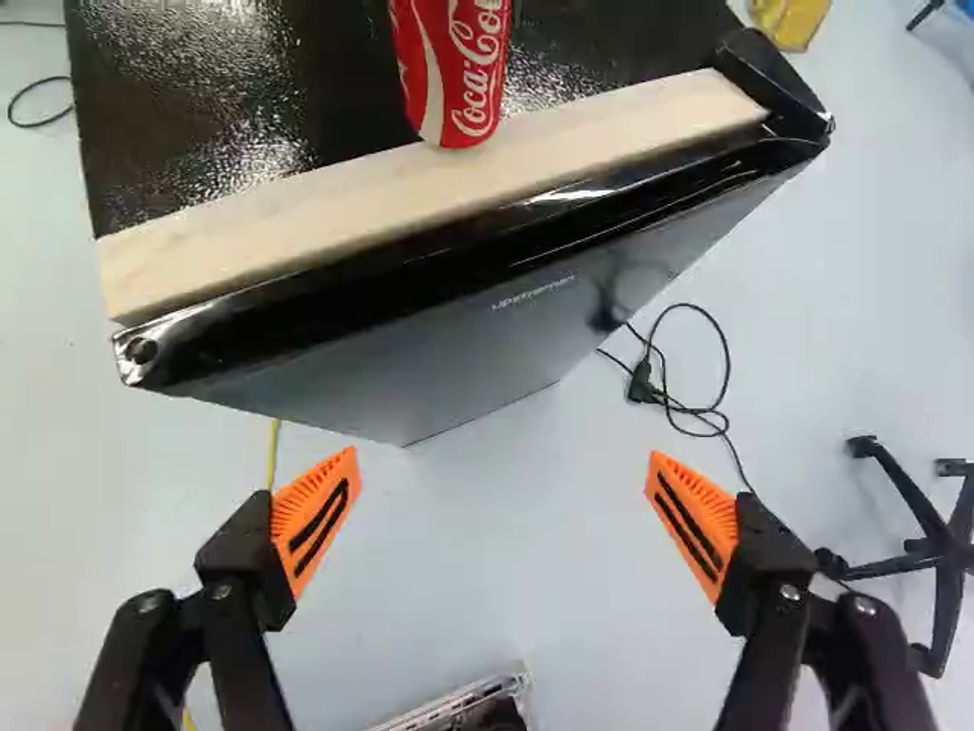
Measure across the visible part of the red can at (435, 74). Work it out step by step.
True span ~ 5.4 cm
Edge pixels: (399, 74), (504, 74)
Span in the image = 504 - 399 = 105 px
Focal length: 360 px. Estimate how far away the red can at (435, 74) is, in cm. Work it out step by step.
Distance = focal length * true span / span in the image = 360 * 5.4 / 105 = 18.5 cm
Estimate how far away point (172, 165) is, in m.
0.219
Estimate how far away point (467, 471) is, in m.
0.953
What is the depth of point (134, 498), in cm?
82.5
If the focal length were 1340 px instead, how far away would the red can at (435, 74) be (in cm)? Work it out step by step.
Distance = focal length * true span / span in the image = 1340 * 5.4 / 105 = 68.9 cm
